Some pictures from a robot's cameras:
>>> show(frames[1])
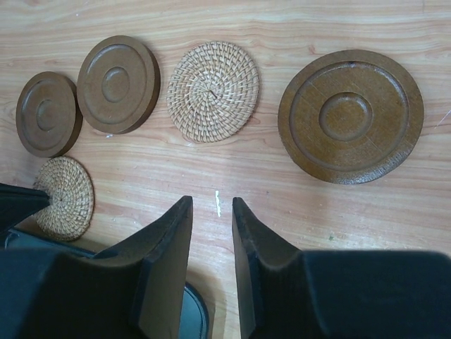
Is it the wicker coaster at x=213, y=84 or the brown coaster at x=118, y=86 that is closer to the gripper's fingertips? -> the wicker coaster
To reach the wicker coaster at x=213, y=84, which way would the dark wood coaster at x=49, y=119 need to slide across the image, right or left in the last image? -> right
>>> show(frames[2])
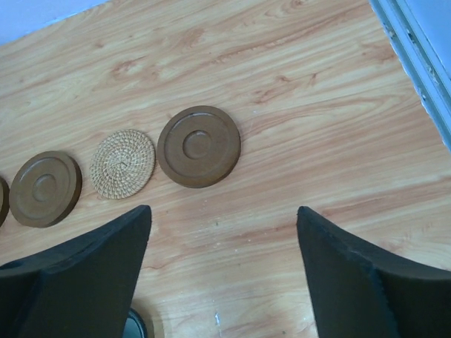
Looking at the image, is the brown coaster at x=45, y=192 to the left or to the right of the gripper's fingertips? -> left
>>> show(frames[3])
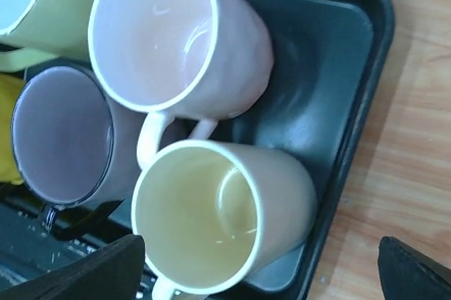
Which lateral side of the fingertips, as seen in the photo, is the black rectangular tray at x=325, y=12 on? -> right
